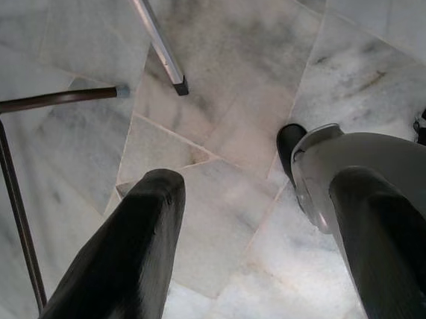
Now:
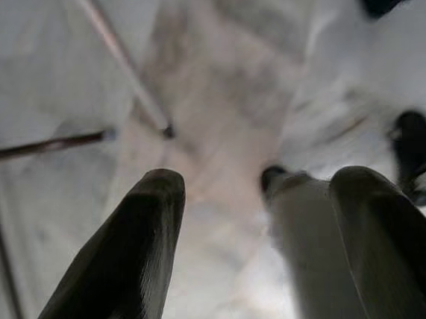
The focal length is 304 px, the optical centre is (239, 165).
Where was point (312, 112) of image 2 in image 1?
[331, 66]
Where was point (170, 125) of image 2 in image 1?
[184, 81]
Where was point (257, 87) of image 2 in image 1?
[274, 40]
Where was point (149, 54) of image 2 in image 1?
[164, 6]
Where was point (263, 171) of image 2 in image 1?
[280, 129]
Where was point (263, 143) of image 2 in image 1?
[280, 99]
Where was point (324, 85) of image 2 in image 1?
[344, 37]
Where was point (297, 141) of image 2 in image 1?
[315, 97]
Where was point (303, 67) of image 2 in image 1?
[322, 18]
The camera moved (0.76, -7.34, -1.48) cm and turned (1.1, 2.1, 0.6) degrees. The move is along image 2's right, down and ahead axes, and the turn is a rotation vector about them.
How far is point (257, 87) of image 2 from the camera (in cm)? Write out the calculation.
Match in image 1: (274, 40)
Lens distortion: small
Without the rotation = (274, 40) rotated by (-1.1, -2.1, -0.6) degrees = (261, 47)
Shift in y = 47 - 87 = -40 px
Pixels from centre = 47 - 165 = -118 px
Depth = (focal length · move down - pixels from centre · move ahead) / shift = (304 · (-7.34) - (-118) · (-1.48)) / (-40) = (-2231.36 - 174.64) / (-40) = -2406 / (-40) = 60.1 cm
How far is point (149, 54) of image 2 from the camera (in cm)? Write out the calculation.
Match in image 1: (164, 6)
Lens distortion: small
Without the rotation = (164, 6) rotated by (-1.1, -2.1, -0.6) degrees = (151, 13)
Shift in y = 13 - 54 = -41 px
Pixels from centre = 13 - 165 = -152 px
Depth = (focal length · move down - pixels from centre · move ahead) / shift = (304 · (-7.34) - (-152) · (-1.48)) / (-41) = (-2231.36 - 224.96) / (-41) = -2456.32 / (-41) = 59.9 cm
